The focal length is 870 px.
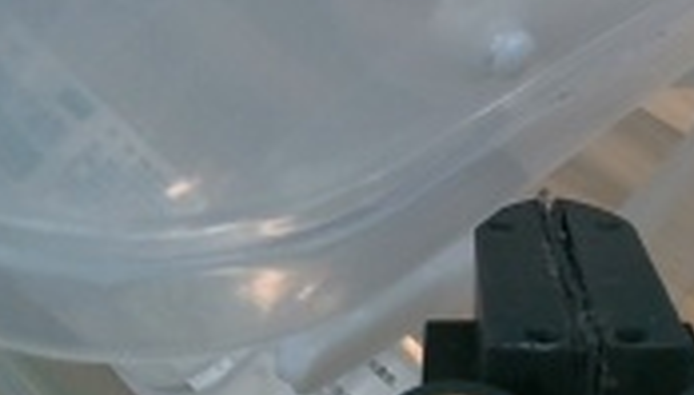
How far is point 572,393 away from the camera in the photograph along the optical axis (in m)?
0.079

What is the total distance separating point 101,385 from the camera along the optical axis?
10.47 inches

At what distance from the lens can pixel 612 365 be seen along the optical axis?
0.078 m

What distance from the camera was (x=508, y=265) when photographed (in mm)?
98

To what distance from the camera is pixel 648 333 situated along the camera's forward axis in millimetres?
80

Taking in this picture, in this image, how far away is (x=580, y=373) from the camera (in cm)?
7.9
